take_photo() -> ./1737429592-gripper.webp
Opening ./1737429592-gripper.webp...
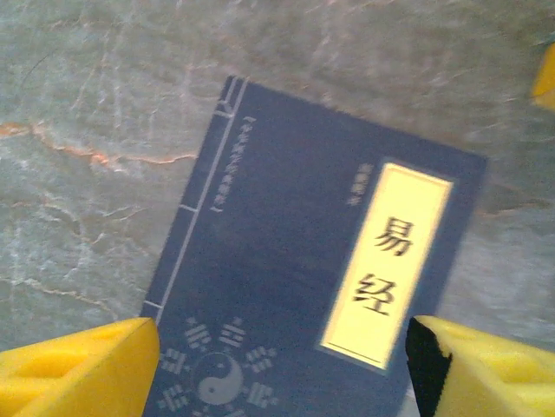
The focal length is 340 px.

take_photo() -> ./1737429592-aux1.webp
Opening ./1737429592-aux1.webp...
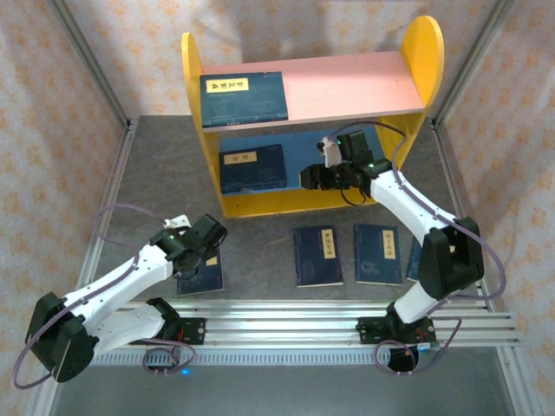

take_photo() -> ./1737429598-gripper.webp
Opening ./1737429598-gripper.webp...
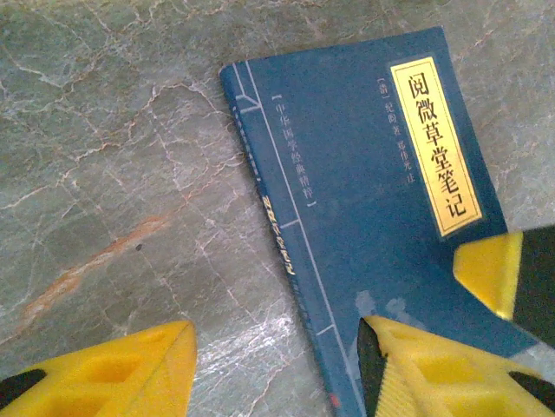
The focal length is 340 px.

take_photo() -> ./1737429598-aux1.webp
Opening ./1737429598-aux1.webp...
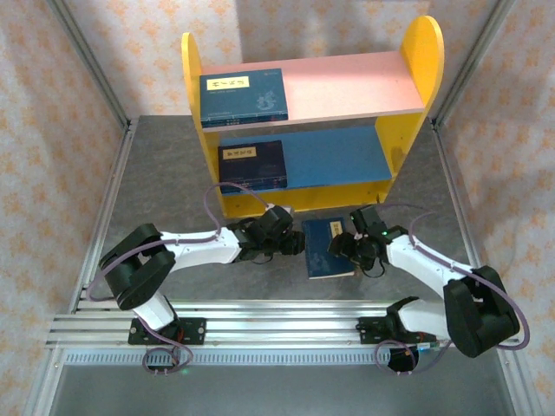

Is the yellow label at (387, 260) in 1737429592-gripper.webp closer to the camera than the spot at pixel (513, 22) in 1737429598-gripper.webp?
yes
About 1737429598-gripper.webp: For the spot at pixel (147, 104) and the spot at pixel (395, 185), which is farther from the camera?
the spot at pixel (395, 185)
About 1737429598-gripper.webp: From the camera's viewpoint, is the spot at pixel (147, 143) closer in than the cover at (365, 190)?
yes
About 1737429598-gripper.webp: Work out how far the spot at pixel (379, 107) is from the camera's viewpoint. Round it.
17 centimetres
